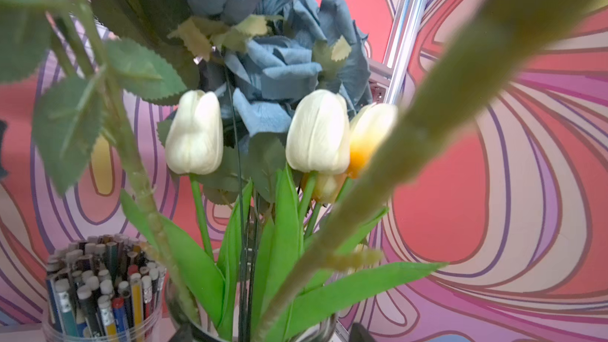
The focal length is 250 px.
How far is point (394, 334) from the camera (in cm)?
42.8
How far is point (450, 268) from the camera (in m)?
0.358
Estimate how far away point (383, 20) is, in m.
0.482
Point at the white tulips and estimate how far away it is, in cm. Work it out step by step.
Location: (195, 133)
Opposite edges: (168, 132), (222, 132)
Span in pixels = 222 − 168 = 54 px
Physical span ≈ 3.0 cm
Depth = focal length × physical span / span in pixels = 250 × 3.0 / 54 = 13.9 cm
